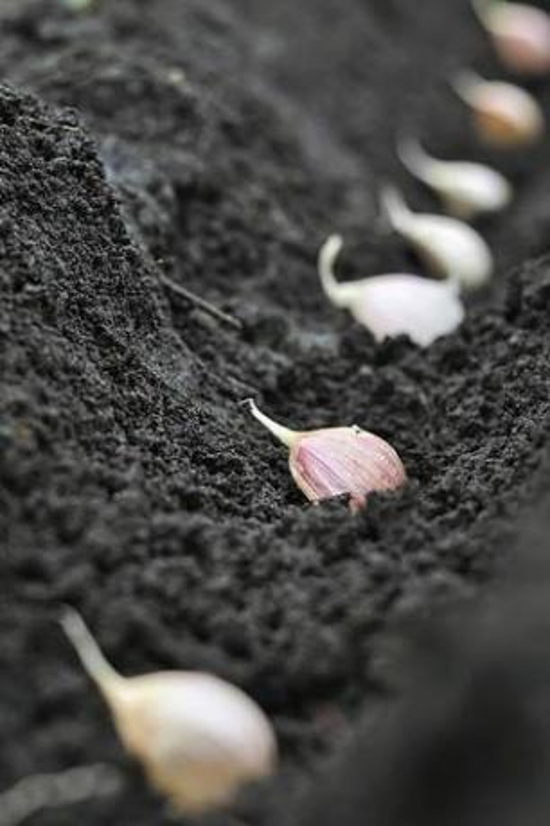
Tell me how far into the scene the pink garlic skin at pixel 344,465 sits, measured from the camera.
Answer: 390 mm.
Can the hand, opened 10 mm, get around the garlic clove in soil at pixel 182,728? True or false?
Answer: False.
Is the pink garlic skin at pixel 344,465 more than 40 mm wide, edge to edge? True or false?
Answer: False.
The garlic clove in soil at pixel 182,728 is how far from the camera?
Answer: 311 mm.
